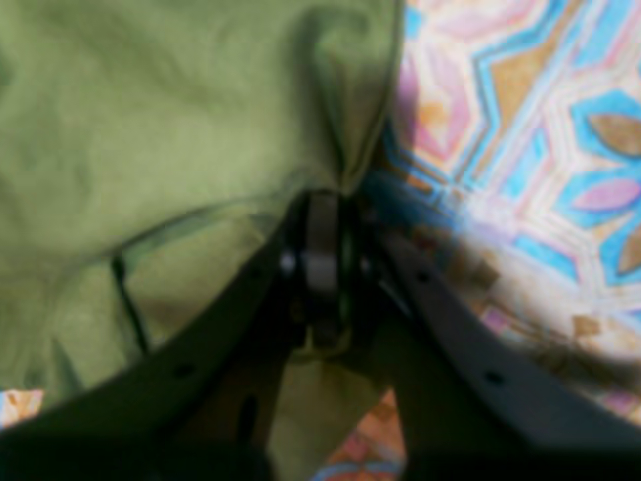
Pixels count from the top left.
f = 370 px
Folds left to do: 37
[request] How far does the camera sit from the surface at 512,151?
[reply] 10.7 centimeters.
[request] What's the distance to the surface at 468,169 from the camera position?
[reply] 11.2 centimeters.
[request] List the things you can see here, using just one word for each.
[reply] cloth, gripper, surface
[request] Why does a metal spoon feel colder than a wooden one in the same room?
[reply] Metal carries heat away from your hand faster than wood does.
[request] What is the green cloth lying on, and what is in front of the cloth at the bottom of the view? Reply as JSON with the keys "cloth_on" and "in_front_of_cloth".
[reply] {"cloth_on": "a colourful patterned surface", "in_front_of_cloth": "a dark gripper"}
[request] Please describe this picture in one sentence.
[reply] A blurry close-up shows a dark gripper at a crumpled green cloth, with a surface in a colourful geometric pattern beneath it.
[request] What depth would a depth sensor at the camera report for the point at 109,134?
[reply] 13.3 centimeters.
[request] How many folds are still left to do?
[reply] 37 folds
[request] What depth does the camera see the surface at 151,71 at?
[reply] 12.4 centimeters.
